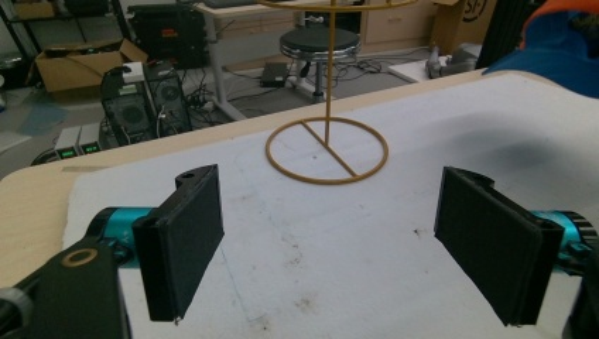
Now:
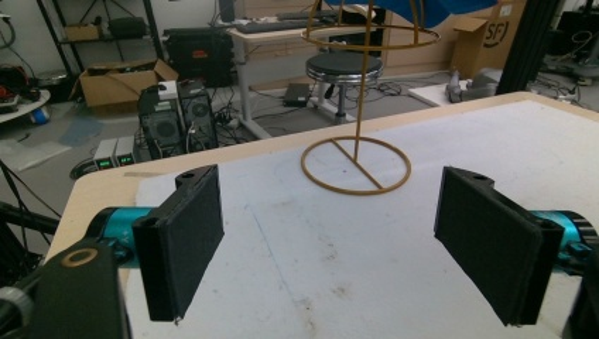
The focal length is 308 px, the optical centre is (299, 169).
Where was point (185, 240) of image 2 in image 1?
on the gripper
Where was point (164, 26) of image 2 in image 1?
[128, 2]
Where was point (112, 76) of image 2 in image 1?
[73, 59]
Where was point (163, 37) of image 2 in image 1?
[128, 14]
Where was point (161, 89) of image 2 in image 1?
[126, 71]
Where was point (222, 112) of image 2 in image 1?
[195, 95]
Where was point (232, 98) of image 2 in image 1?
[204, 79]
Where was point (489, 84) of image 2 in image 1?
[468, 59]
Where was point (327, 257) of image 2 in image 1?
[290, 262]
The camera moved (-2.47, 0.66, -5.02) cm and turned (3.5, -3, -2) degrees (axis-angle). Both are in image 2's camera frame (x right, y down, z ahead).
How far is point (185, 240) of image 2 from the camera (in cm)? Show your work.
Same point in image 1: it moves with the camera, so can't triangulate
Depth ≈ 7.5 cm
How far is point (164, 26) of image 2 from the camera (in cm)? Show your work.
Same point in image 1: (128, 2)
Lens distortion: small
Without the rotation = (128, 2) rotated by (-3.5, 3, 2) degrees = (158, 24)
Parallax in x = 158 - 164 = -6 px, too small to triangulate
Depth ≈ 267.5 cm
